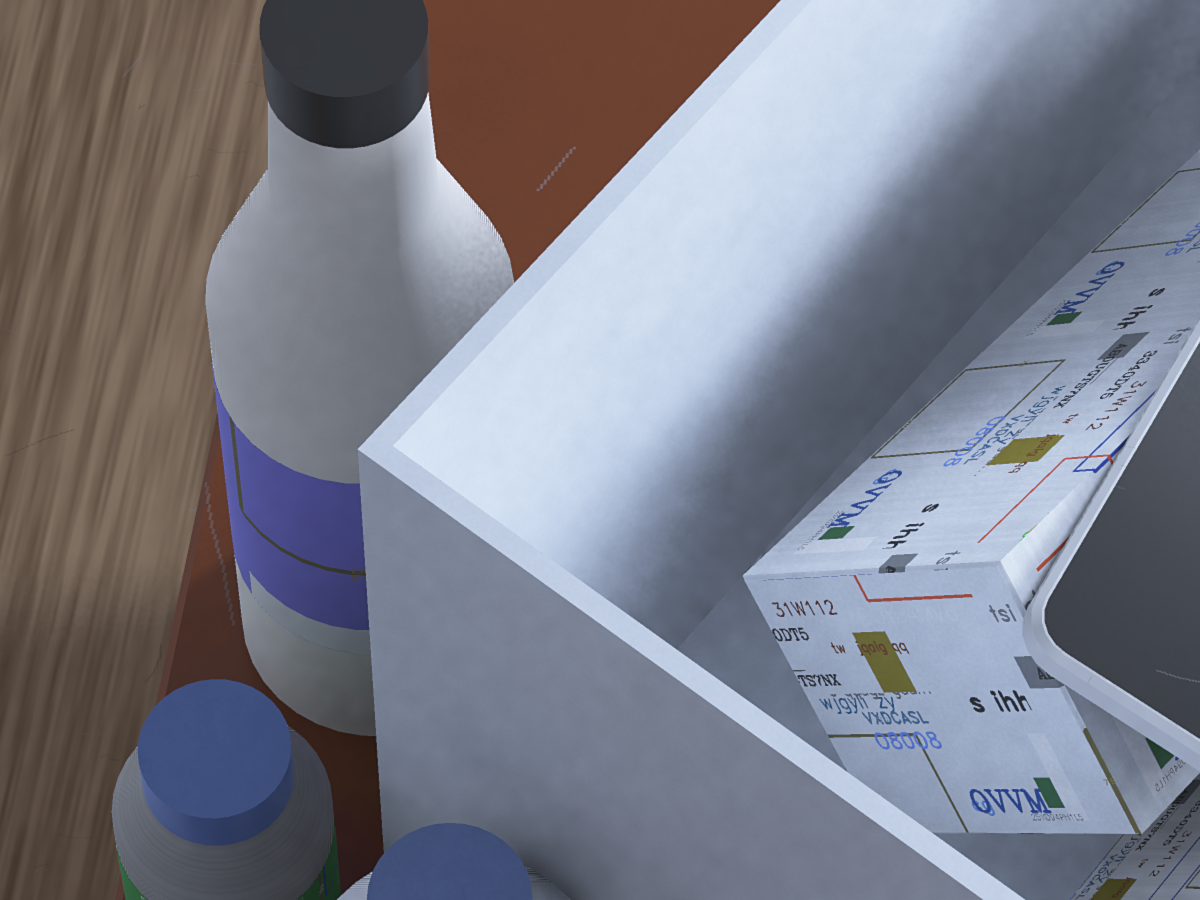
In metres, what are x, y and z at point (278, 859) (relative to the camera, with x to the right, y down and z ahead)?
(-0.064, 0.081, 0.971)

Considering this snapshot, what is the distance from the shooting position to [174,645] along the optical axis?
3.513 ft

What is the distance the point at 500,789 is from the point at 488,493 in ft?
0.193

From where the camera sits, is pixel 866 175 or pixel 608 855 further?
pixel 866 175

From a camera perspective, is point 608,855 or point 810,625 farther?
point 810,625

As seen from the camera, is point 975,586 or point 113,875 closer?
point 975,586

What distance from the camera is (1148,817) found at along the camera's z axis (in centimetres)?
93.8

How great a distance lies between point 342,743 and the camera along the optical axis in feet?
3.476

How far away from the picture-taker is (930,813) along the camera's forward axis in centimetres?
97.6

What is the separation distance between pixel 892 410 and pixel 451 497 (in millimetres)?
274

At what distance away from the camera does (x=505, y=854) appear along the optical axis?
0.893 m

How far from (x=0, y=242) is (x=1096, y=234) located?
1.013 metres

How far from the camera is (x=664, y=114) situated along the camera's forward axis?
44.78 inches

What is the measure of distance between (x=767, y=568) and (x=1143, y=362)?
0.278ft

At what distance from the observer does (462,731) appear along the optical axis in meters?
0.911

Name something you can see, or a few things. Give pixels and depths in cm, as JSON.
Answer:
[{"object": "bottle", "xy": [333, 327], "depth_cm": 92.3}]

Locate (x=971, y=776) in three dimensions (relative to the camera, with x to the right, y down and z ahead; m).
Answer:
(0.073, 0.064, 0.960)

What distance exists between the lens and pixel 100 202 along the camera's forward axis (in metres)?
2.074
